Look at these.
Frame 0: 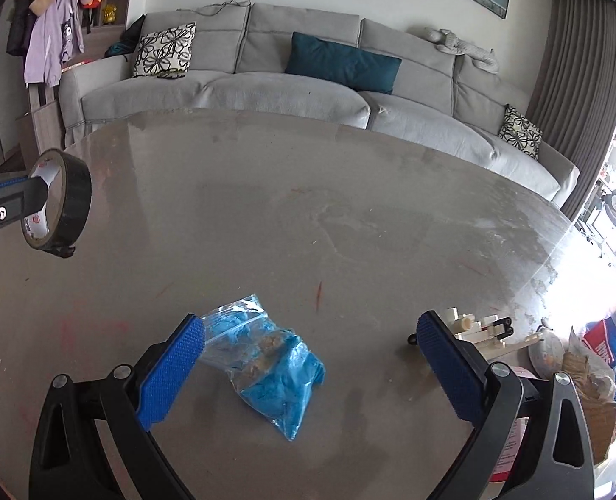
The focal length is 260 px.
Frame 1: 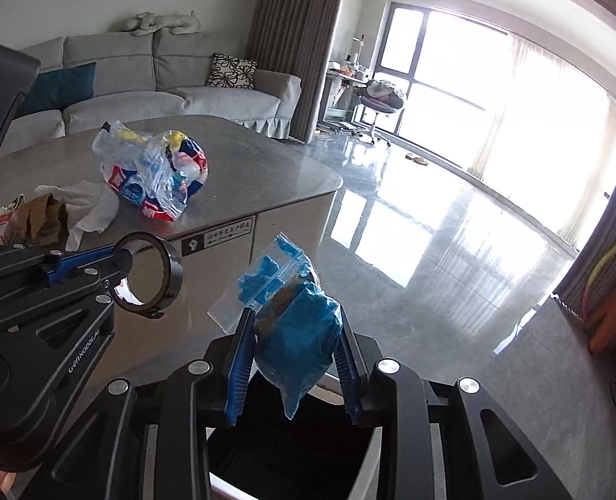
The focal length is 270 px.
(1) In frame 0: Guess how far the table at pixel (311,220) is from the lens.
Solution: Approx. 9.6 inches.
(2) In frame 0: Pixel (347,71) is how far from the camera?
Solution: Approx. 48.1 inches.
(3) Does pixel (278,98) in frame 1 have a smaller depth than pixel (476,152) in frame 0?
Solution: No.
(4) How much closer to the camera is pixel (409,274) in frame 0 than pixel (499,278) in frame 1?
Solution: 41.9 inches.
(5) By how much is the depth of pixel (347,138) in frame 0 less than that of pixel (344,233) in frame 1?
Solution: 31.5 inches.
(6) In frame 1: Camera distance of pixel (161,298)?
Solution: Approx. 5.4 inches.
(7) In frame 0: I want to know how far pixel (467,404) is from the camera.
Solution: Approx. 2.4 inches.
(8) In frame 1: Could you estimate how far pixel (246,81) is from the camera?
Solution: Approx. 73.9 inches.
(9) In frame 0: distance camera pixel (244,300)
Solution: Approx. 6.2 inches.
